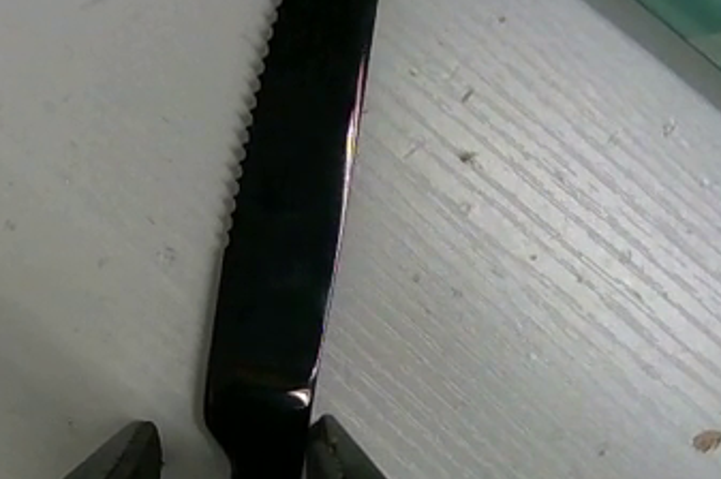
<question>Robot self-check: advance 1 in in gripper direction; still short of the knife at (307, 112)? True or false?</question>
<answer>true</answer>
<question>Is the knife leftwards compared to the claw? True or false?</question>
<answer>false</answer>
